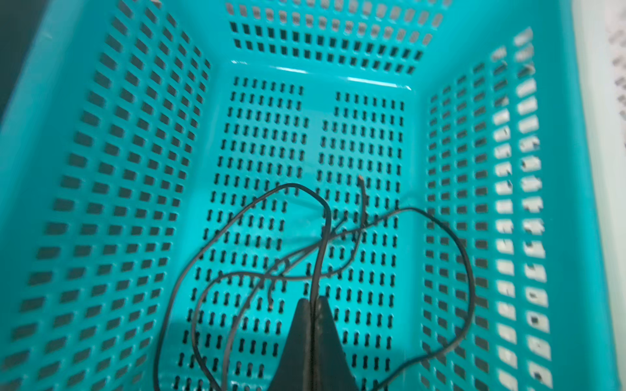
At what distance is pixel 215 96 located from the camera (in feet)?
0.669

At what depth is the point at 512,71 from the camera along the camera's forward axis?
13.1 centimetres

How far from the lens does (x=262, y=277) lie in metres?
0.179

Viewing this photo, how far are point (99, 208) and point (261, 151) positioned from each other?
0.117 m

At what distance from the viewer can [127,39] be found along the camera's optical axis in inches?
5.02

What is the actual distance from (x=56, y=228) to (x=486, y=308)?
22.9cm

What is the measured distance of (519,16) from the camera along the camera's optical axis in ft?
0.430

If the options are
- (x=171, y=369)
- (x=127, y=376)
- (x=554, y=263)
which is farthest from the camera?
(x=171, y=369)

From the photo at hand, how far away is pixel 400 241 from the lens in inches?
7.47

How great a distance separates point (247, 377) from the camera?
0.170 metres

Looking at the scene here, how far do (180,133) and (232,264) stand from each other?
0.351 feet

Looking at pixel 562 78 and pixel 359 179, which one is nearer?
pixel 562 78

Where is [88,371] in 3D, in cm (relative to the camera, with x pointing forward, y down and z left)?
(12.3, 9.7, 12.4)

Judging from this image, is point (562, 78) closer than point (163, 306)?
Yes

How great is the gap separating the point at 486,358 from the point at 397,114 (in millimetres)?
179

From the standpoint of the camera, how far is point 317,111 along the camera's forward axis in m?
0.208

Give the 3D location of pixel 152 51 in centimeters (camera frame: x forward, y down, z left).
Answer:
(14.3, -8.3, 10.2)

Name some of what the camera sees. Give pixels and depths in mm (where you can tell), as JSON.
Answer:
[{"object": "black cable", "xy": [293, 185]}, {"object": "teal basket", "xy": [313, 101], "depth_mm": 210}]
